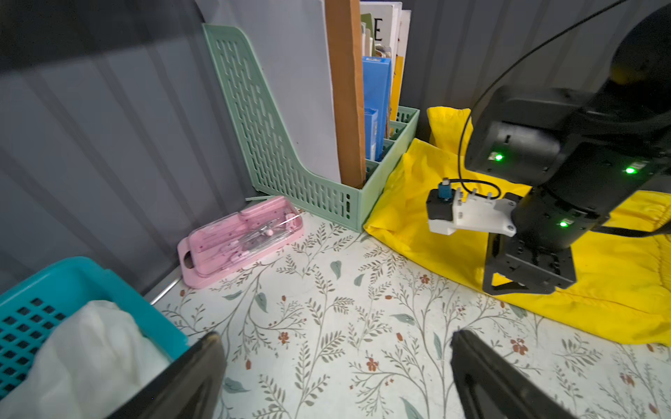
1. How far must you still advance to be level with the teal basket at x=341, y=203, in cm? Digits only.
29
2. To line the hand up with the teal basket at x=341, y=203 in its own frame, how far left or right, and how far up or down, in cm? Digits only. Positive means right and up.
1, -8
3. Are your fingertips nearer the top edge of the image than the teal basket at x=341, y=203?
no
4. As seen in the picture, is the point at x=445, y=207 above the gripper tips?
yes
